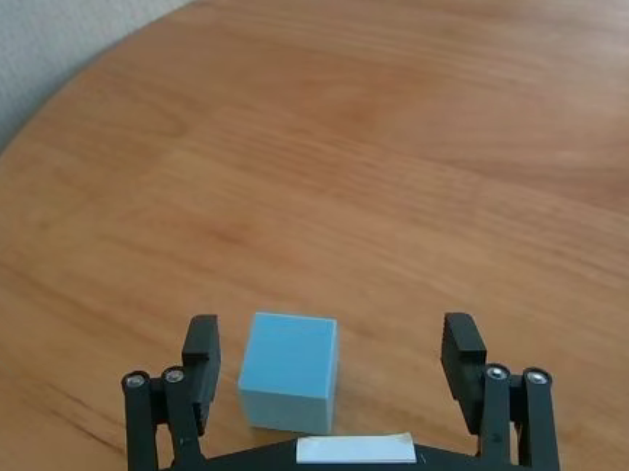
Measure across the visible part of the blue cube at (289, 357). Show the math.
Physical span ≈ 4.0 cm
Edges: (282, 429), (294, 316)
Span in the image = √((294 − 282)² + (429 − 316)²) = 114 px
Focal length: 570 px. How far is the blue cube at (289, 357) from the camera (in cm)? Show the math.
Distance from the camera = focal length × physical span ÷ span in the image = 570 × 4.0 ÷ 114 = 20.0 cm
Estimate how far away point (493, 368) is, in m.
0.145
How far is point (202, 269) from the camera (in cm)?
26.4
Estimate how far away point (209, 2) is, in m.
0.459
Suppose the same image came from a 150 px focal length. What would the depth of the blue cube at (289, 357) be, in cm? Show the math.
Distance from the camera = focal length × physical span ÷ span in the image = 150 × 4.0 ÷ 114 = 5.3 cm
